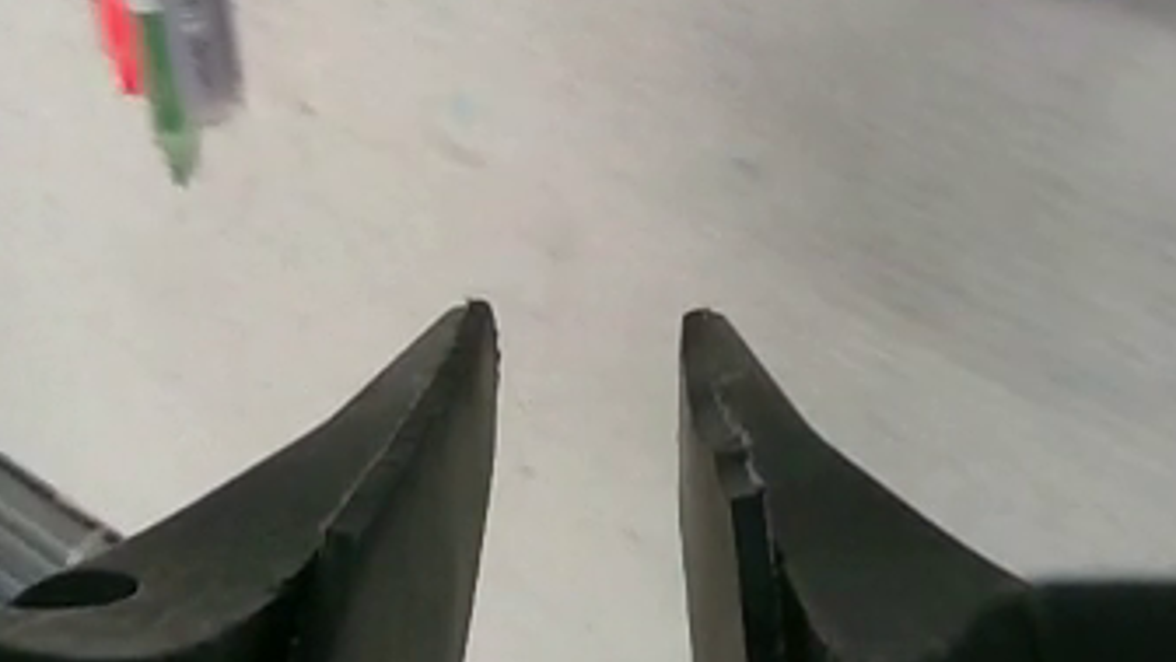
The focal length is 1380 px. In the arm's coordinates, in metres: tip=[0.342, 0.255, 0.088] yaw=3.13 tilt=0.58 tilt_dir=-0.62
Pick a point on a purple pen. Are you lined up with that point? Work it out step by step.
Purple pen: pixel (194, 29)
Going straight down, the gripper lands at: (833, 72)
Offset right in the image ≈ -0.127 m
Offset up in the image ≈ -0.020 m, ignoring height (the point only appears above the landing spot because of the viewpoint)
Image right, in the arm's axes = (cos(yaw), sin(yaw)) = (cos(3.13), sin(3.13)) = (-1.000, 0.012)
Image up, in the arm's axes = (-sin(yaw), cos(yaw)) = (-0.012, -1.000)
Move = offset right × image right + offset up × image up = -0.127 × (-1.000, 0.012) + (-0.020) × (-0.012, -1.000) = (0.127, 0.018) m
Goal = tip + move = (0.342, 0.255) + (0.127, 0.018) = (0.469, 0.273) m
Distance to move = √(0.127² + 0.018²) = 0.128 m
Lined up (within 0.02 m)? 0.128 ≥ 0.02, so no
